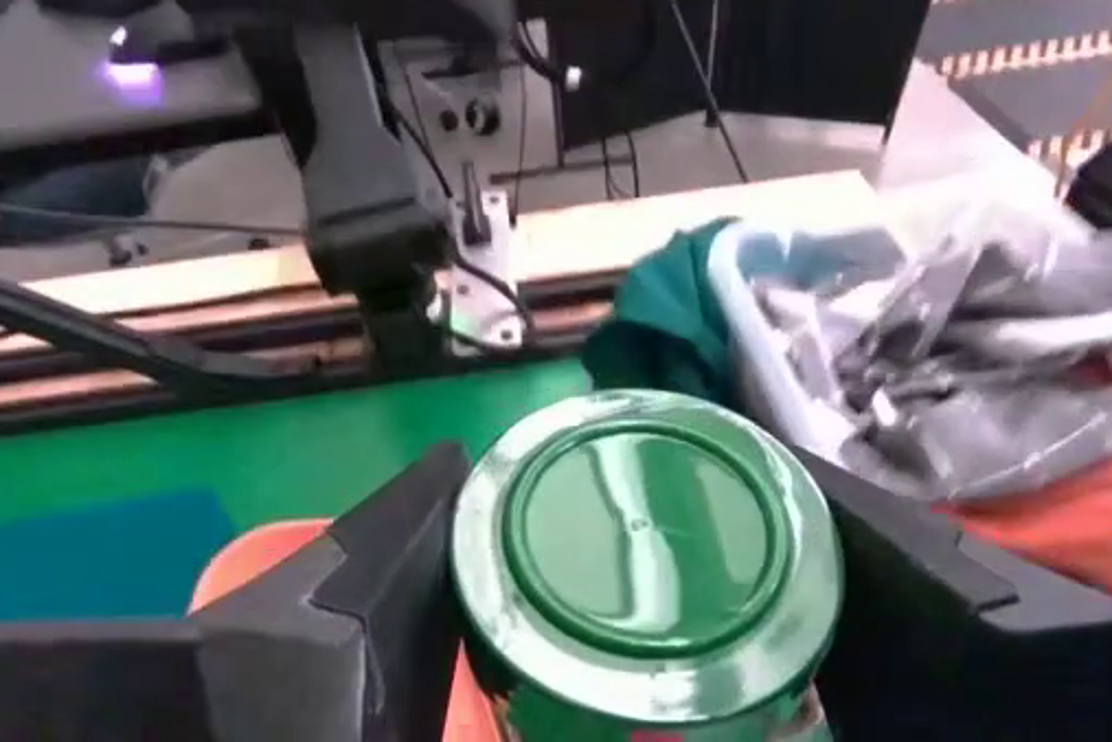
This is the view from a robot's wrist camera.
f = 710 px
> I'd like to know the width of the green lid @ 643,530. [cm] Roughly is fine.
3 cm
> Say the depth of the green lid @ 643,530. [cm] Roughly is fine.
9 cm
